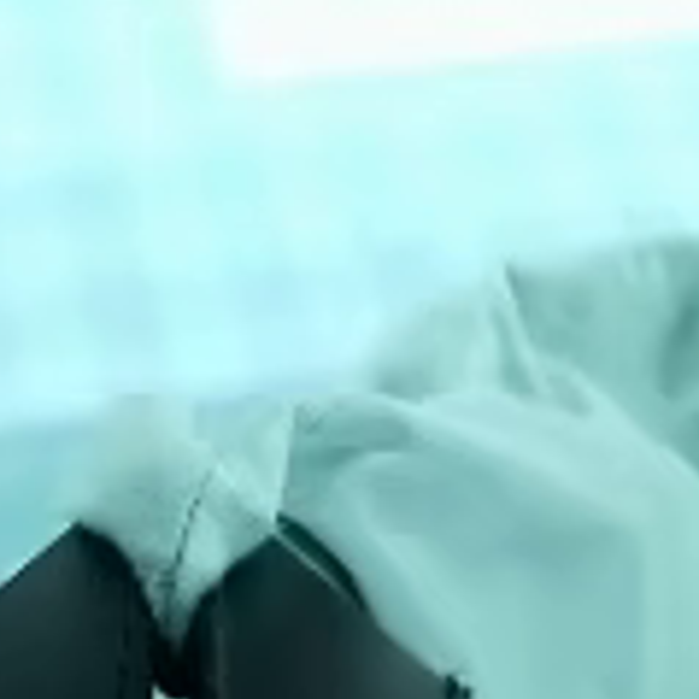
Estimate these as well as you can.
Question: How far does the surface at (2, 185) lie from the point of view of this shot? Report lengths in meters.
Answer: It's 0.728 meters away.

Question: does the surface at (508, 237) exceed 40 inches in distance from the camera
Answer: no

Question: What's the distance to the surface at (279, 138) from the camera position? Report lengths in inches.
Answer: Roughly 31.0 inches.

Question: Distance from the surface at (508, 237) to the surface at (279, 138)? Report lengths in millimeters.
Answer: About 138 millimeters, straight-line.

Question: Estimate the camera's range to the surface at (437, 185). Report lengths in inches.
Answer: Looks like 31.4 inches.

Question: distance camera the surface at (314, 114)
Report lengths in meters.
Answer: About 0.801 meters.

